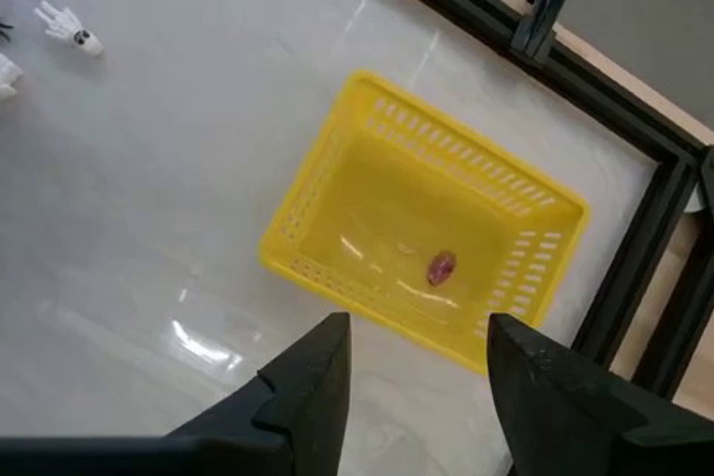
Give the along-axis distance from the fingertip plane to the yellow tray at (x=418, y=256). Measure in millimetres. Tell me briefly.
Looks like 191 mm.
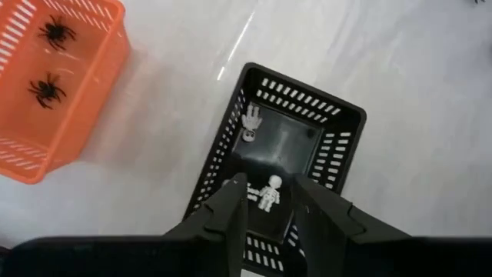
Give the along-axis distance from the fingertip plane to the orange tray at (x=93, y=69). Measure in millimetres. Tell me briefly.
Looks like 97 mm.
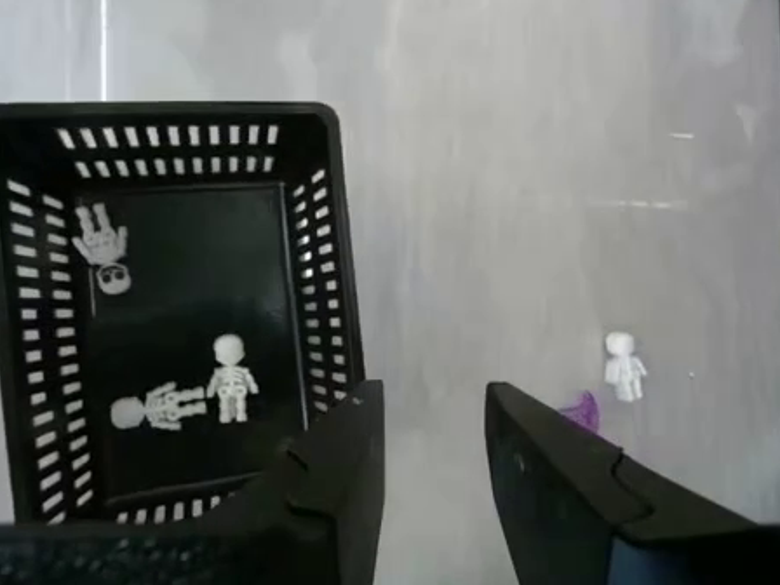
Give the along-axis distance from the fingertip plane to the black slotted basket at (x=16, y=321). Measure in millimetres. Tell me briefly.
Looks like 62 mm.
